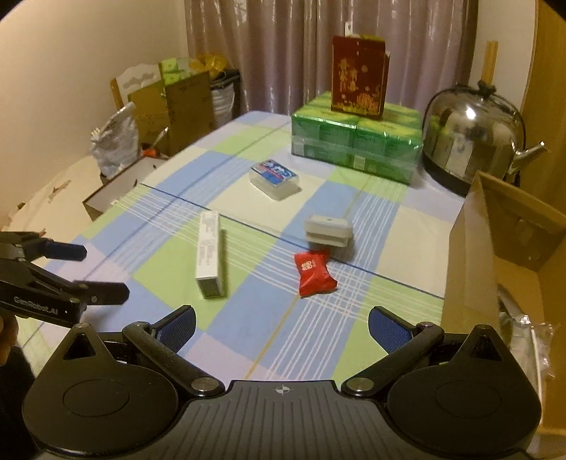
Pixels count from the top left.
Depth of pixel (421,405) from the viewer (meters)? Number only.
0.048
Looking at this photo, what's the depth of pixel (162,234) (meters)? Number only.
0.383
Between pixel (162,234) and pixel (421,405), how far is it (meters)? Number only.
0.399
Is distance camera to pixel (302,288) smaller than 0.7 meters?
yes
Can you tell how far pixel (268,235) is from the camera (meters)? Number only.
0.370
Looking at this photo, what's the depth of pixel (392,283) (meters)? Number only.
0.309
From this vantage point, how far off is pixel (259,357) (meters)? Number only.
0.255
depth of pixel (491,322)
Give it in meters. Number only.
0.152
